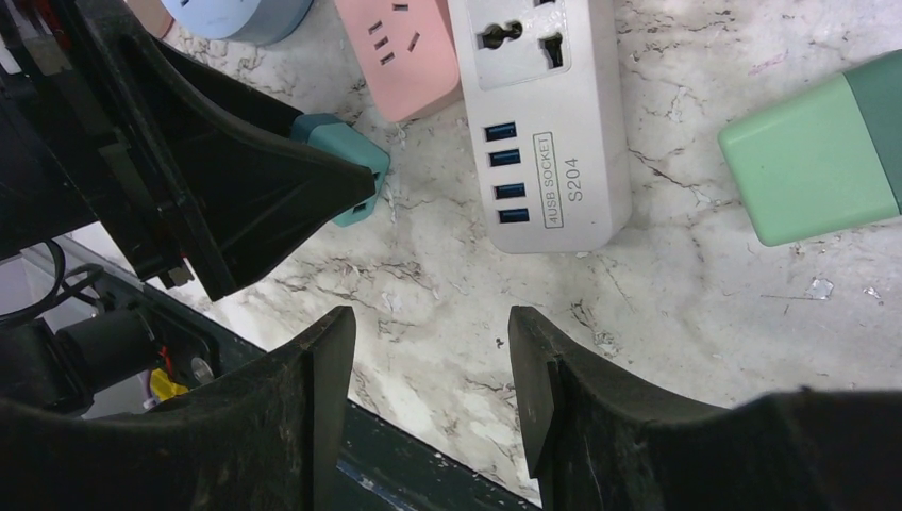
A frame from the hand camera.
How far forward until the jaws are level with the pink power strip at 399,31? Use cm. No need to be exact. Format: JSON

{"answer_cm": 10}

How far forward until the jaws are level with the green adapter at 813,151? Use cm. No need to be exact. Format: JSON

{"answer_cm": 2}

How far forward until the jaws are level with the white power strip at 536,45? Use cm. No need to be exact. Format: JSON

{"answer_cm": 7}

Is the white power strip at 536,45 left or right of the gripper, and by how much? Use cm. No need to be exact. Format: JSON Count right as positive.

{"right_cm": 3}

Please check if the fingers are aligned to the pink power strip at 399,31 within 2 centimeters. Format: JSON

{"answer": false}

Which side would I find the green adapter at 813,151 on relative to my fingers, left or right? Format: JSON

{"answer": "right"}

